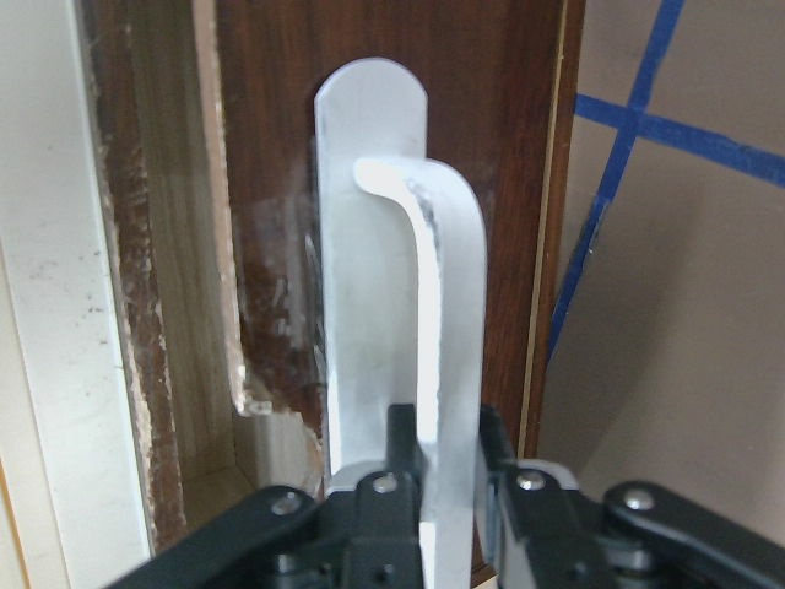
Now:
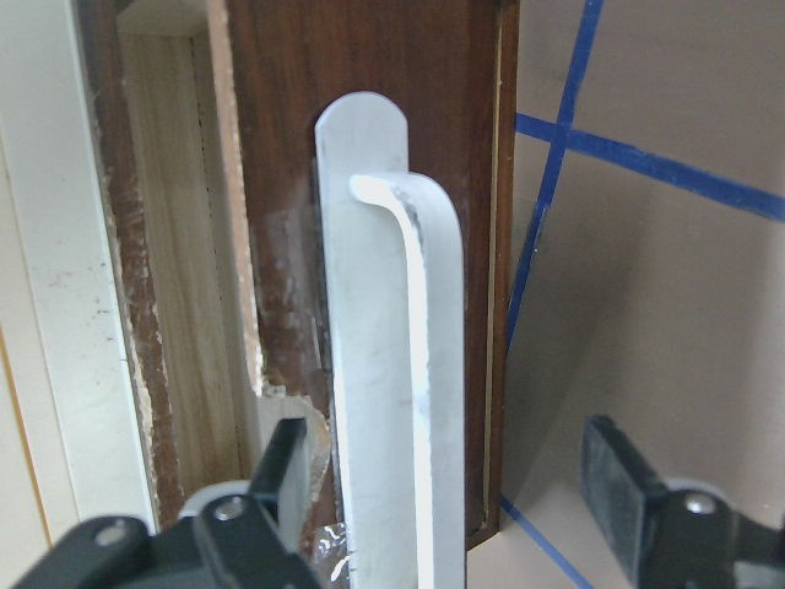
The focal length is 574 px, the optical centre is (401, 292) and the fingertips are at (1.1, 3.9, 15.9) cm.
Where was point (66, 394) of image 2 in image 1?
[49, 407]
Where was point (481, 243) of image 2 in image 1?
[529, 240]
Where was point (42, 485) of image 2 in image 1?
[18, 512]
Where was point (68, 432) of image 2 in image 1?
[50, 452]
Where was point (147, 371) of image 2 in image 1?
[147, 382]
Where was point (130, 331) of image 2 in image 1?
[128, 335]
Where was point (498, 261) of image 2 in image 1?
[545, 262]
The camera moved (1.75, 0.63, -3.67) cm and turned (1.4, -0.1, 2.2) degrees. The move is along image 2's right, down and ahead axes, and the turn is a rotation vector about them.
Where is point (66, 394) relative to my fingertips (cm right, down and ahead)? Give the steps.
Match in image 1: (49, 407)
Lens distortion: small
Without the rotation = (49, 407) rotated by (-1.4, 0.1, -2.2) degrees = (53, 435)
Shift in y = 435 - 394 = 41 px
Pixels from centre = 435 - 292 = 143 px
Depth = (focal length * move down - pixels from centre * move ahead) / shift = (574 * 0.63 - 143 * (-3.67)) / 41 = (361.62 - (-524.81)) / 41 = 886.43 / 41 = 21.6 cm
Right of the camera = (x - centre x) * depth / focal length = (66 - 401) * 21.6 / 574 = -12.6 cm
Down from the camera = (y - centre y) * depth / focal length = (394 - 292) * 21.6 / 574 = 3.8 cm
Offset = (right, down, depth) - fingertips = (-12.6, 3.8, 21.6) - (1.1, 3.9, 15.9) = (-13.7, -0.1, 5.7) cm
Between the fingers? no
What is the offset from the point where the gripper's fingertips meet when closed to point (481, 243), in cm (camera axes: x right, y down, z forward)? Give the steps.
Match in image 1: (529, 240)
Lens distortion: small
Without the rotation = (529, 240) rotated by (-1.4, 0.1, -2.2) degrees = (528, 249)
Shift in x = 528 - 481 = 47 px
Pixels from centre = 528 - 401 = 127 px
Depth = (focal length * move right - pixels from centre * move ahead) / shift = (574 * 1.75 - 127 * (-3.67)) / 47 = (1004.5 - (-466.09)) / 47 = 1470.59 / 47 = 31.3 cm
Right of the camera = (x - centre x) * depth / focal length = (481 - 401) * 31.3 / 574 = 4.4 cm
Down from the camera = (y - centre y) * depth / focal length = (243 - 292) * 31.3 / 574 = -2.7 cm
Offset = (right, down, depth) - fingertips = (4.4, -2.7, 31.3) - (1.1, 3.9, 15.9) = (3.3, -6.6, 15.4) cm
Between the fingers? no
